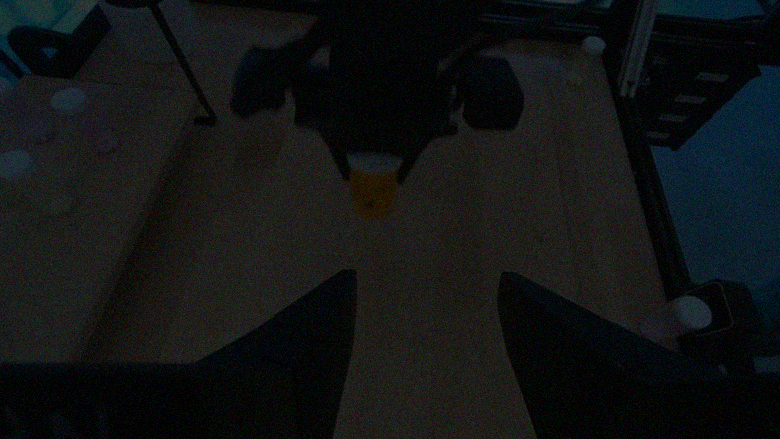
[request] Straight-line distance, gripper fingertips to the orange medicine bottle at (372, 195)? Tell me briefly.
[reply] Close to 8.4 inches.
